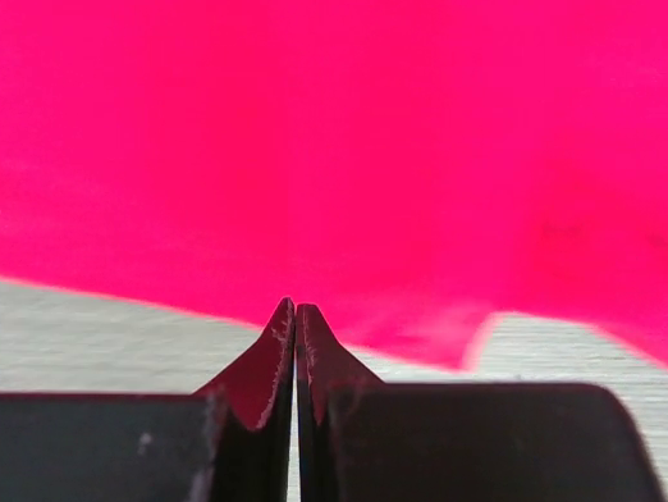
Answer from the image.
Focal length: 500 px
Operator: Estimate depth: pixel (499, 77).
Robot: That's 14.4 cm.
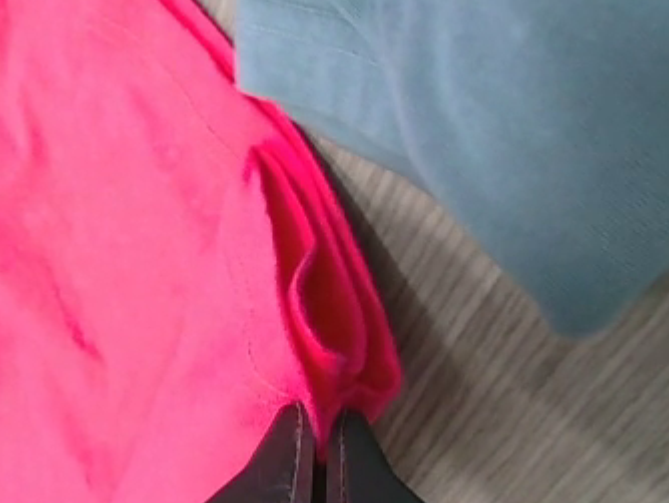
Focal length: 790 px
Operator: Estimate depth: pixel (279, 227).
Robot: That's 17.2 cm.
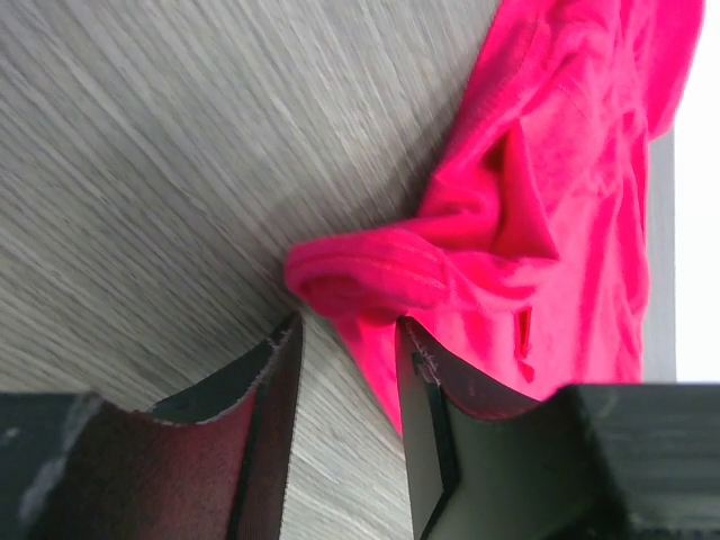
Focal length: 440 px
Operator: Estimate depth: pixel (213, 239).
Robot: That's 12.5 cm.
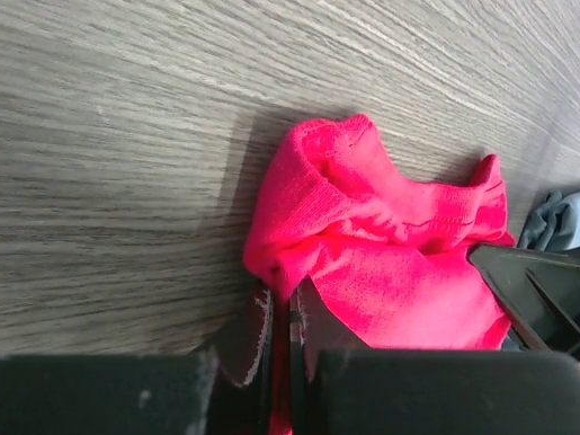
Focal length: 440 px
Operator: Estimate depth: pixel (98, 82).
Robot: That's 9.3 cm.
